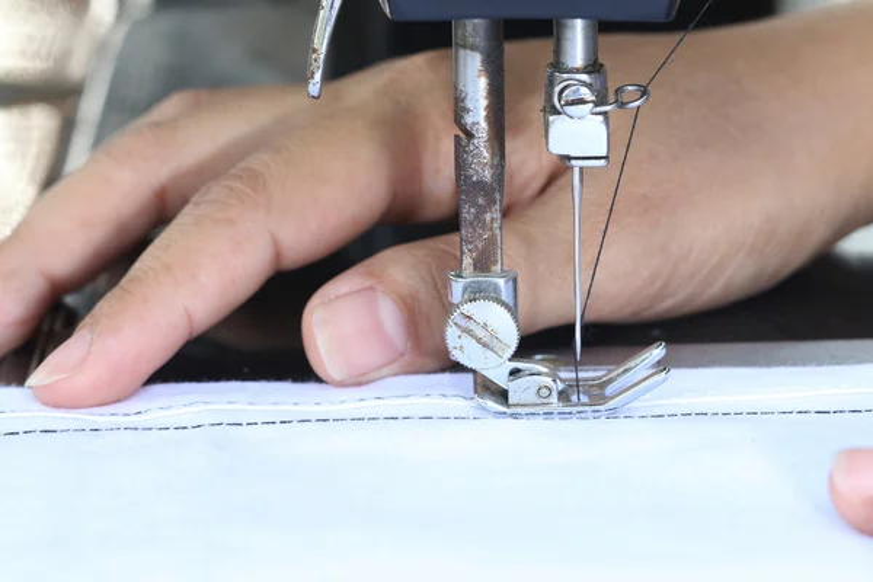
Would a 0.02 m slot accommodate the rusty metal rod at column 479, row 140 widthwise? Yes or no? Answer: yes
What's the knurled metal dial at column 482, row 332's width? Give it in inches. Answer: 0.4
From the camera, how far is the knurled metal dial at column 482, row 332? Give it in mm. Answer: 272
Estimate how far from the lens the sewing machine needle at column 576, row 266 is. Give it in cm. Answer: 27.3
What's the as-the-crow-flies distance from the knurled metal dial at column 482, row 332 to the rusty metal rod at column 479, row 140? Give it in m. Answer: 0.029
